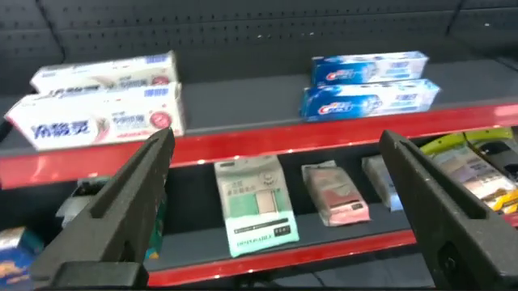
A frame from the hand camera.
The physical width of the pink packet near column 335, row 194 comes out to 12.5 cm.
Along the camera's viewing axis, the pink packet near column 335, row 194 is 72.4 cm out.
